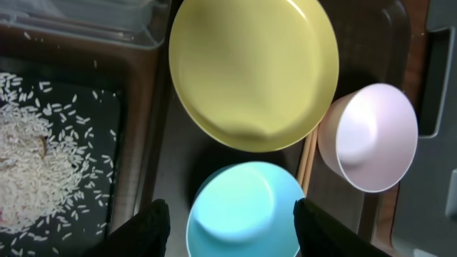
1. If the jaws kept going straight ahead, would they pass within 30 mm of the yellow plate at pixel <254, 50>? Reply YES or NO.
NO
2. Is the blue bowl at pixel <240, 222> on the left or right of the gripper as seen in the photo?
Right
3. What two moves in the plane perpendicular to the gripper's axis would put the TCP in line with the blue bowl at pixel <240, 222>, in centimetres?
Right 1.2 cm, down 13.4 cm
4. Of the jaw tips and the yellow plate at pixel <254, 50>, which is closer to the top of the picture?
The yellow plate at pixel <254, 50>
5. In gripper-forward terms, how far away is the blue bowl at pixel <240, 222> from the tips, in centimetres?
Approximately 11.4 cm
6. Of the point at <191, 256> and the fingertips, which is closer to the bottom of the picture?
The point at <191, 256>
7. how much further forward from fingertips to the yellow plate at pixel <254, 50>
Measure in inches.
Approximately 7.5 in
